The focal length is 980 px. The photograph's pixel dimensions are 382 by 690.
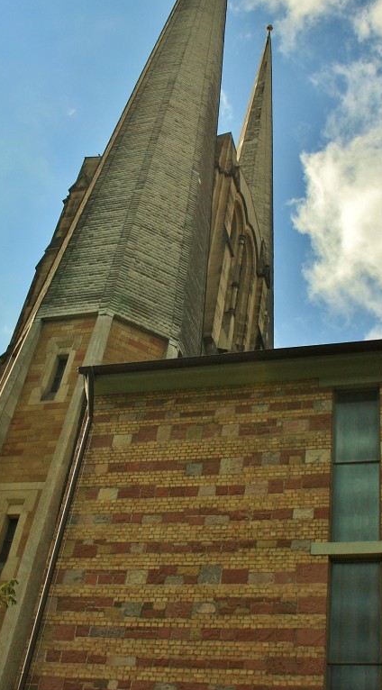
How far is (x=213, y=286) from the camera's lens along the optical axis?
29777mm

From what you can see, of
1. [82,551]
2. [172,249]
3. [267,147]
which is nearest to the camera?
[82,551]

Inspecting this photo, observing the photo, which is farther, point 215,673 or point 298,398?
point 298,398

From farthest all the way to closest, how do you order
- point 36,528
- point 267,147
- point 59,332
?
point 267,147
point 59,332
point 36,528

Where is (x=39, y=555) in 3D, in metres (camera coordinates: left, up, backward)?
(2.36, -3.27, -15.21)

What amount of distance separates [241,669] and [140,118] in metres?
20.1

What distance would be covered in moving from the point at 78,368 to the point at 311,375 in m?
3.89

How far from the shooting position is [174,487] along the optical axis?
43.4ft

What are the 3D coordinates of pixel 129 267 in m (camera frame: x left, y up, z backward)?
(1.34, 1.67, -21.14)

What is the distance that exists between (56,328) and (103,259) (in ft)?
8.09

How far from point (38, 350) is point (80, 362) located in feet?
4.27

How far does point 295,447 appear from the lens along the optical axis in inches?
511

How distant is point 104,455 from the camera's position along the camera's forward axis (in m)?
14.1

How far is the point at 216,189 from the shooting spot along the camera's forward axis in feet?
108

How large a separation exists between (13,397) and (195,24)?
21.4 metres

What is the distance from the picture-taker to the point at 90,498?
1361 cm

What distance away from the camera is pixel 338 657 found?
11.1 meters

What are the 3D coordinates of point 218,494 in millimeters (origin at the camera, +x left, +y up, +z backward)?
(-360, -1969, -12881)

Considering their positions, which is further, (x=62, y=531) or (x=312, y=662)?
(x=62, y=531)

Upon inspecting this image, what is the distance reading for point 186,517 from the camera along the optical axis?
1283cm

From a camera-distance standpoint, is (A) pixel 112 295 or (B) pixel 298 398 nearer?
(B) pixel 298 398

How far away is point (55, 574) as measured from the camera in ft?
42.7

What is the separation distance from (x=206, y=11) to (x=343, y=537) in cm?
2906
